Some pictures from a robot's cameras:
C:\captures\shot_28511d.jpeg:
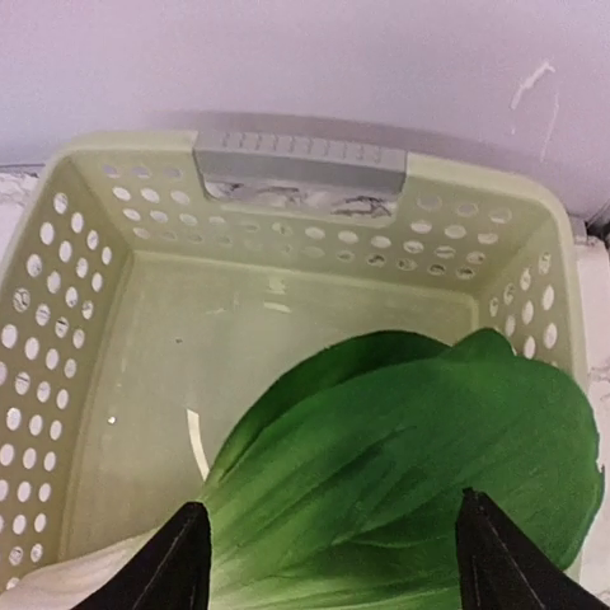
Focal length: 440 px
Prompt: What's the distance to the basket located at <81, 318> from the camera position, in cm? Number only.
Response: 18.4

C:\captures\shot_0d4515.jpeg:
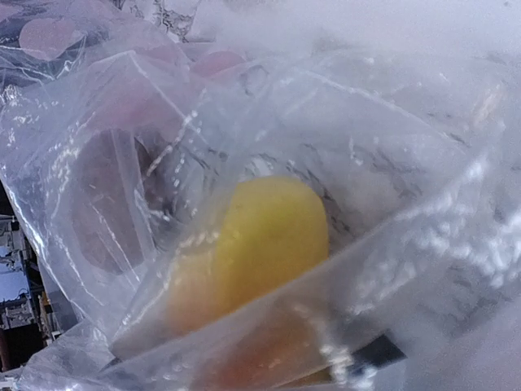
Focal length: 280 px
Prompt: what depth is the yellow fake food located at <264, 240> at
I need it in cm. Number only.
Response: 8.2

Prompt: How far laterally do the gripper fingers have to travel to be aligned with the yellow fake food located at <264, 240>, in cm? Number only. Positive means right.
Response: 0.2

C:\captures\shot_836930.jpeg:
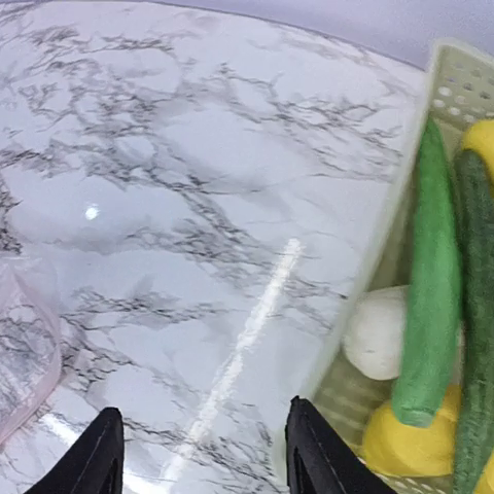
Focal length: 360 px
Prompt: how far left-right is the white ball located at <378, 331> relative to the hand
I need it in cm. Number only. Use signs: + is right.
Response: 9.7

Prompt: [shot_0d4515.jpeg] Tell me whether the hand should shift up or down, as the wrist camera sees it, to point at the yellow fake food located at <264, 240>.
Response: up

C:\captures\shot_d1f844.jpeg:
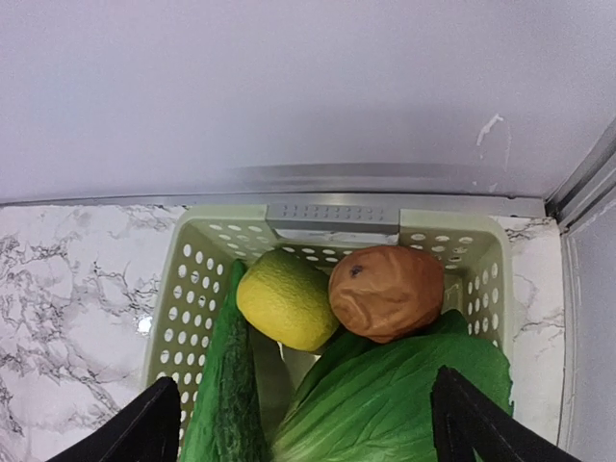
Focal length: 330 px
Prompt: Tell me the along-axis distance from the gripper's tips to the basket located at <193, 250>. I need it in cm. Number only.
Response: 13.4

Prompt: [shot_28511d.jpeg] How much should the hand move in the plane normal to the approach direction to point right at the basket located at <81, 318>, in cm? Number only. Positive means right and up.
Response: [-11.4, 0.0]

